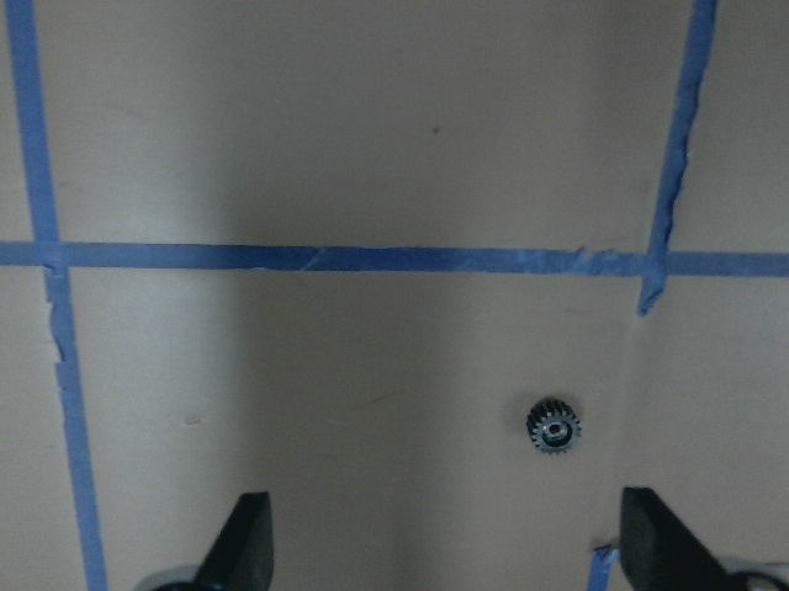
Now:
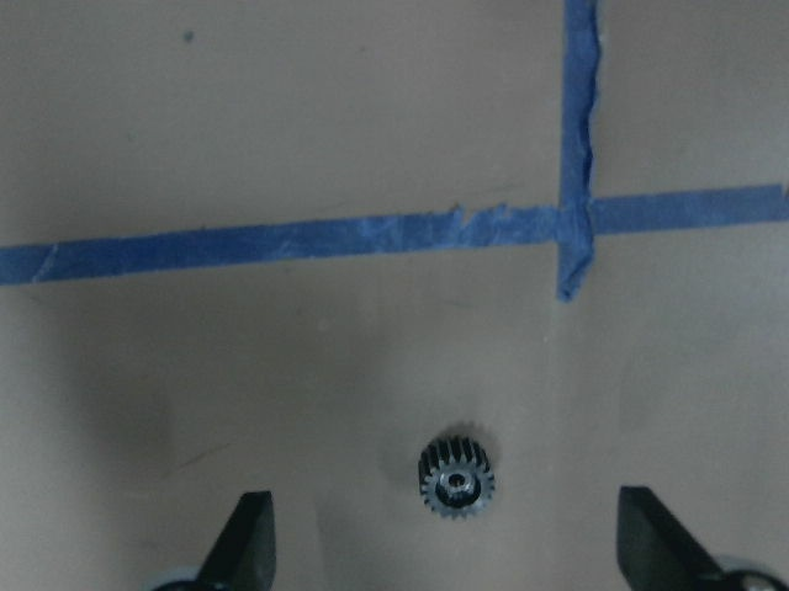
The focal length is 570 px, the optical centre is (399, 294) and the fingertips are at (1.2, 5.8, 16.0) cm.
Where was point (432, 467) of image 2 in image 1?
[542, 417]
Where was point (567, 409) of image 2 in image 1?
[632, 389]
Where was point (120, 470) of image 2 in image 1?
[322, 403]
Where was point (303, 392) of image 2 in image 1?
[459, 359]
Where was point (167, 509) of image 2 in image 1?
[349, 432]
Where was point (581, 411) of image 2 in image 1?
[641, 391]
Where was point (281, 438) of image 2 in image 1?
[439, 389]
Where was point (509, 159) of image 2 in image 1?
[619, 221]
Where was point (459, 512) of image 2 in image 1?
[554, 450]
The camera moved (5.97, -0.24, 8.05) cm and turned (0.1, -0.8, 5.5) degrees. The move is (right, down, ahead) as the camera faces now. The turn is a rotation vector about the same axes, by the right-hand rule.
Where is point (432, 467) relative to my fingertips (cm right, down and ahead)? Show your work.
Match in image 1: (542, 417)
Lens distortion: small
Without the rotation = (542, 417) rotated by (-0.1, 0.8, -5.5) degrees = (562, 404)
Shift in x = 562 − 432 = 130 px
Pixels from centre = 562 − 399 = 163 px
Depth = (focal length × move right − pixels from centre × move ahead) ÷ shift = (570 × 5.97 − 163 × 8.05) ÷ 130 = (3402.9 − 1312.15) ÷ 130 = 2090.75 ÷ 130 = 16.1 cm
Right of the camera = (x − centre x) × depth ÷ focal length = (432 − 399) × 16.1 ÷ 570 = 0.9 cm
Down from the camera = (y − centre y) × depth ÷ focal length = (467 − 294) × 16.1 ÷ 570 = 4.9 cm
Offset = (right, down, depth) − fingertips = (0.9, 4.9, 16.1) − (1.2, 5.8, 16.0) = (-0.3, -0.9, 0.1) cm
Between the fingers? yes
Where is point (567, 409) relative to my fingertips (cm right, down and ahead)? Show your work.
Match in image 1: (632, 389)
Lens distortion: small
Without the rotation = (632, 389) rotated by (-0.1, 0.8, -5.5) degrees = (650, 367)
Shift in x = 650 − 567 = 83 px
Pixels from centre = 650 − 399 = 251 px
Depth = (focal length × move right − pixels from centre × move ahead) ÷ shift = (570 × 5.97 − 251 × 8.05) ÷ 83 = (3402.9 − 2020.55) ÷ 83 = 1382.35 ÷ 83 = 16.7 cm
Right of the camera = (x − centre x) × depth ÷ focal length = (567 − 399) × 16.7 ÷ 570 = 4.9 cm
Down from the camera = (y − centre y) × depth ÷ focal length = (409 − 294) × 16.7 ÷ 570 = 3.4 cm
Offset = (right, down, depth) − fingertips = (4.9, 3.4, 16.7) − (1.2, 5.8, 16.0) = (3.7, -2.4, 0.7) cm
Between the fingers? no
